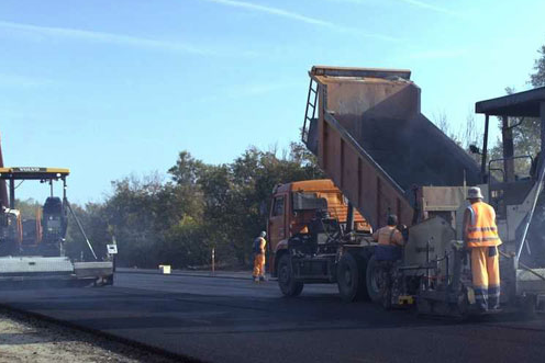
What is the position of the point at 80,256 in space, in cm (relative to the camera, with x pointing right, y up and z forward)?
(-402, -158, 1978)

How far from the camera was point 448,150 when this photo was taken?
46.3 feet

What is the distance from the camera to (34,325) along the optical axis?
12588mm

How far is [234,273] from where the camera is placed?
109 ft

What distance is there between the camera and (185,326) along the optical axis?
36.6 ft

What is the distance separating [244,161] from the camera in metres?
39.2

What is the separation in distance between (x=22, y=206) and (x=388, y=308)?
10602mm

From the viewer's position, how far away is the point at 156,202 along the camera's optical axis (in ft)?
162

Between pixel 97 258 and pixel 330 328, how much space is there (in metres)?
10.3

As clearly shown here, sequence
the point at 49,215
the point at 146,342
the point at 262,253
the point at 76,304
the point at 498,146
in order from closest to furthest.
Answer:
1. the point at 146,342
2. the point at 498,146
3. the point at 76,304
4. the point at 49,215
5. the point at 262,253

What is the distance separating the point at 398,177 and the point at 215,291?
6.88m

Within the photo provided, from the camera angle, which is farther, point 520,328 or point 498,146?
point 498,146

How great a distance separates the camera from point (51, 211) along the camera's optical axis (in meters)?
19.5

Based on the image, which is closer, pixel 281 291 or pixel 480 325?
pixel 480 325

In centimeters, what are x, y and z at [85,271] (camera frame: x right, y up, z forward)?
(-376, -183, 1892)

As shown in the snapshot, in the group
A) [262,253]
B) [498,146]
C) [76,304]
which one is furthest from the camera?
[262,253]

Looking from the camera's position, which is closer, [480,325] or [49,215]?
[480,325]

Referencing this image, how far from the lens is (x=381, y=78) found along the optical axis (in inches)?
599

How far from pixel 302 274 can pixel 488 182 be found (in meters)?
5.15

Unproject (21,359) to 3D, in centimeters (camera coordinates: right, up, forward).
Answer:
(-245, -175, 923)

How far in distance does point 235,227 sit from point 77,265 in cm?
1839

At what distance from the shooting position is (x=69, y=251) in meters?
19.8

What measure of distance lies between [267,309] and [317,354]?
5157 millimetres
